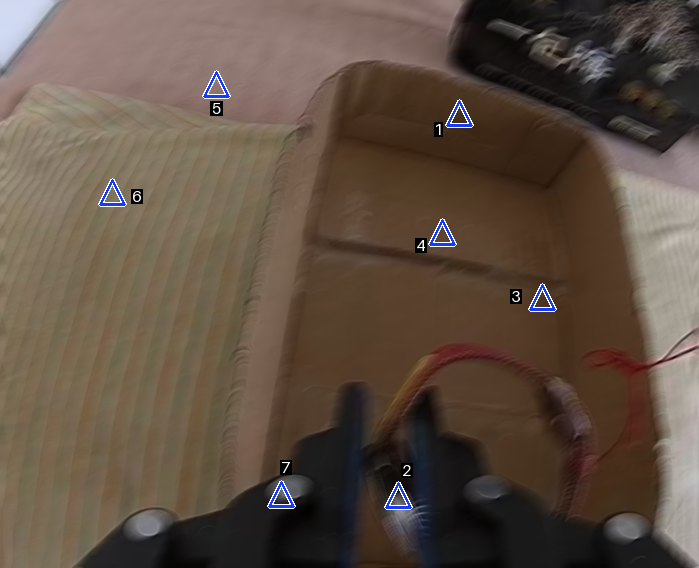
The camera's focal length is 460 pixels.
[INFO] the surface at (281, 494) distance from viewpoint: 77 millimetres
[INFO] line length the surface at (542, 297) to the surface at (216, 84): 261 millimetres
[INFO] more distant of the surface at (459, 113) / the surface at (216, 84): the surface at (216, 84)
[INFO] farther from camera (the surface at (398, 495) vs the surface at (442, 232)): the surface at (442, 232)
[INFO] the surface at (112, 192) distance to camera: 239 millimetres
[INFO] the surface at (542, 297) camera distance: 252 millimetres
